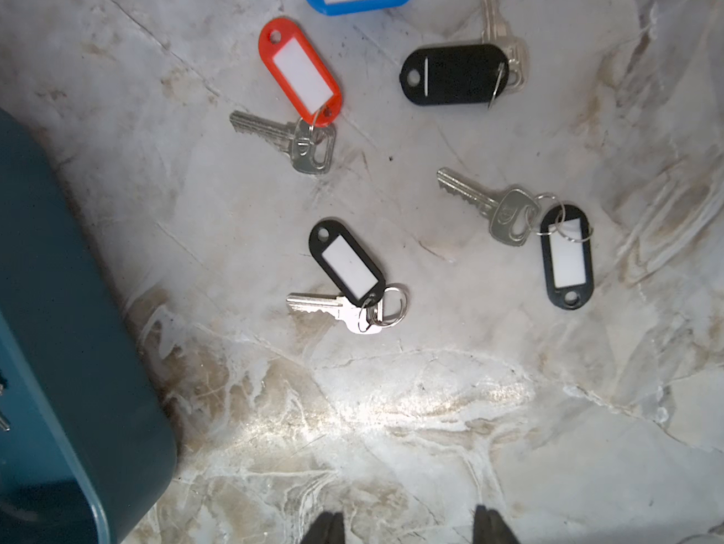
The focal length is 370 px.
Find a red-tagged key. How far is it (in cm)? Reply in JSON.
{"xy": [298, 69], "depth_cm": 17.3}
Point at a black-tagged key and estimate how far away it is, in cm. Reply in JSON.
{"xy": [445, 74], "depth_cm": 16.8}
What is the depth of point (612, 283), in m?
0.186
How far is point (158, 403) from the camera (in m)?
0.223
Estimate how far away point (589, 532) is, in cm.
21.9
